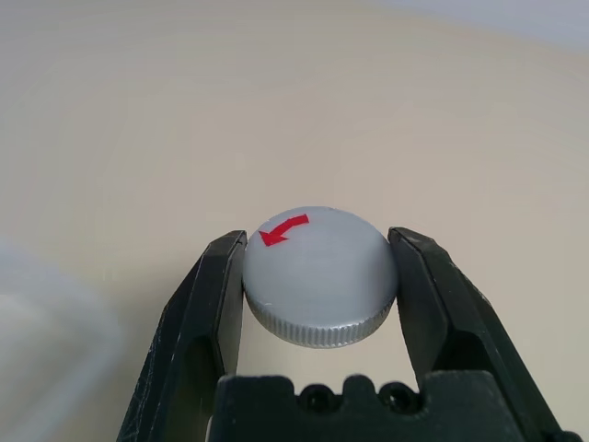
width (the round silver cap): 5 centimetres
